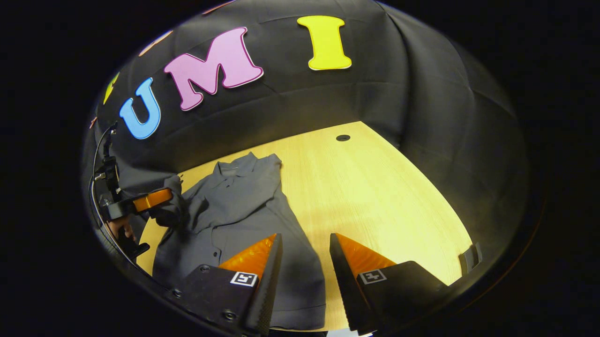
Query: What is the distance between the camera and the spot at pixel (x=396, y=208) in centimetres?
Result: 25.1cm.
Query: What's the depth of the spot at pixel (x=351, y=152) in this frame in centimetres?
Result: 45.7cm.
Query: Depth reading at the spot at pixel (x=198, y=110) in centimetres?
Result: 44.7cm.
Query: I'm trying to figure out if the spot at pixel (x=390, y=267) or the spot at pixel (x=371, y=196) is closer to the camera. Which?
Result: The spot at pixel (x=390, y=267).
